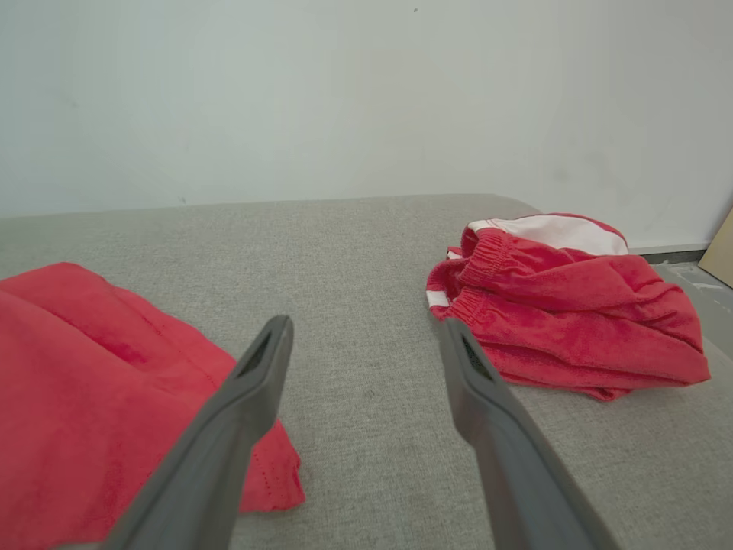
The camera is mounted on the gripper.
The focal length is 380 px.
Which one is more distant from the lens: point 339,421 or point 88,143?
(1) point 88,143
(2) point 339,421
1

Depth order question: does point 452,341 come after point 578,204 going away from the camera?
(1) Yes
(2) No
2

When you look at this picture and think about how far things are from the camera, which would you say is nearer, point 214,303 or point 585,302?
(1) point 214,303
(2) point 585,302
2

Depth reading at point 625,467?
(1) 0.18m
(2) 0.38m
1

I'm wondering how far point 88,143 is from point 214,303.
(1) 0.50m
(2) 0.28m
1

Measure the straight-line distance from point 452,341 to point 625,467.
(1) 0.15m
(2) 0.08m
(3) 0.04m
1

